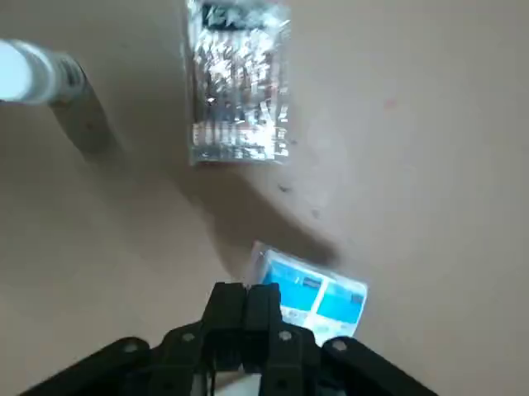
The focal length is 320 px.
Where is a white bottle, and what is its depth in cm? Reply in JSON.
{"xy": [37, 76], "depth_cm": 17.2}
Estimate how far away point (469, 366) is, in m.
0.32
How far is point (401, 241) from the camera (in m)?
0.27
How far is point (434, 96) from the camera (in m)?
0.24
